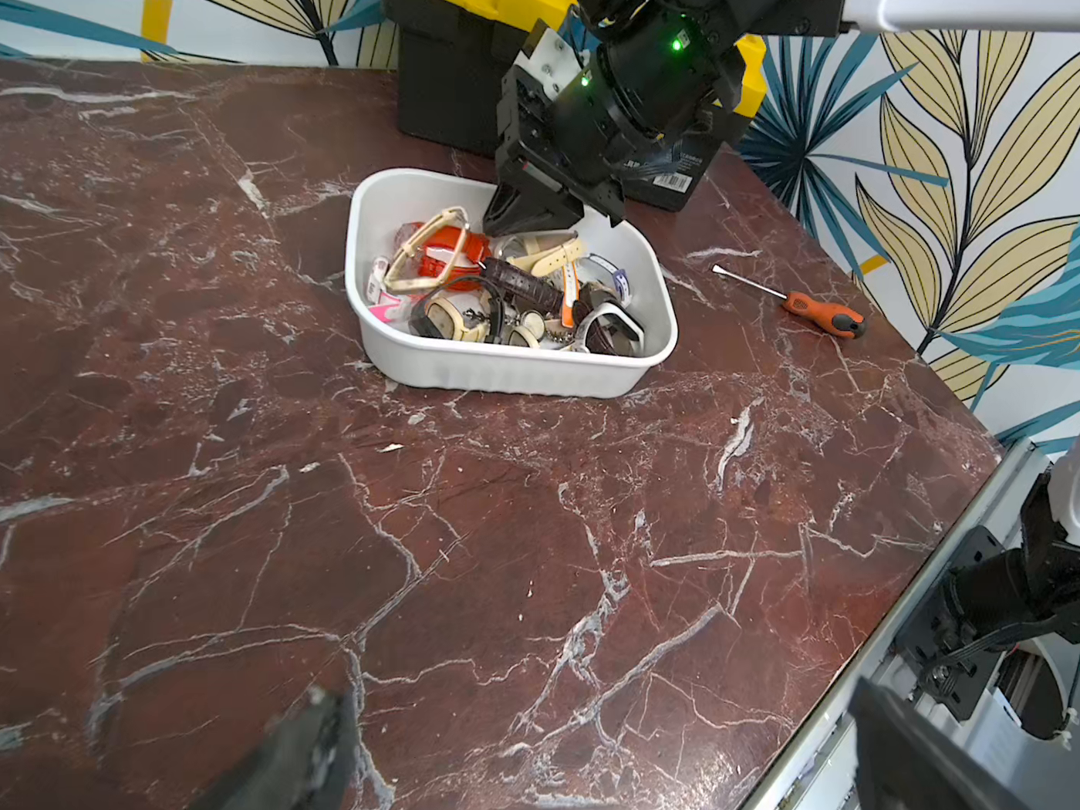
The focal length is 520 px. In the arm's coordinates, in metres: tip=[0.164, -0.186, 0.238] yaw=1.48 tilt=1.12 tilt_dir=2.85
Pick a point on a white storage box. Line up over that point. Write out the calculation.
White storage box: at (399, 194)
Where the gripper would land: (430, 771)
Offset right in the picture: about -0.094 m
Offset up in the picture: about 0.342 m
Picture right, in the arm's axes = (cos(yaw), sin(yaw)) = (cos(1.48), sin(1.48)) = (0.091, 0.996)
Picture up, in the arm's axes = (-sin(yaw), cos(yaw)) = (-0.996, 0.091)
Move = offset right * picture right + offset up * picture up = -0.094 * (0.091, 0.996) + 0.342 * (-0.996, 0.091) = (-0.349, -0.063) m
New position = tip + move = (0.164, -0.186) + (-0.349, -0.063) = (-0.185, -0.249) m
Distance to move = sqrt((-0.349)^2 + (-0.063)^2) = 0.355 m
Lined up to begin with (within 0.02 m)? 0.355 >= 0.02, so no
